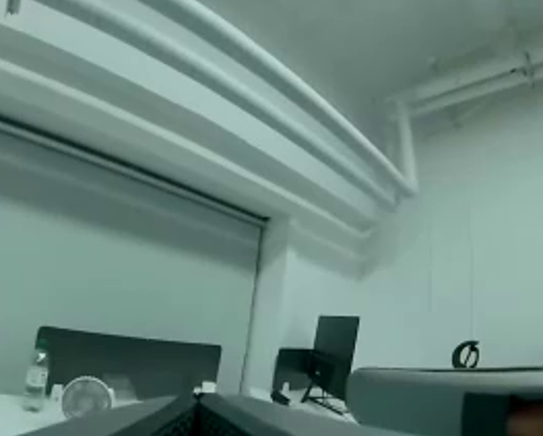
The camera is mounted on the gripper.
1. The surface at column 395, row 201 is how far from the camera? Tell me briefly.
About 2.24m from the camera.
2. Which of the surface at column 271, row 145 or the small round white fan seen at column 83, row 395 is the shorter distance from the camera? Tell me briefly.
The small round white fan seen at column 83, row 395 is the nearer one.
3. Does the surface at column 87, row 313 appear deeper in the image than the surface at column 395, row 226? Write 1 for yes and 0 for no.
0
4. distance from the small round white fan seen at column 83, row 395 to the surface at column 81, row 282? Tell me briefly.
roughly 0.66m
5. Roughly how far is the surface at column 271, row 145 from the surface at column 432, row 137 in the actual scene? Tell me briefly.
approx 1.68m
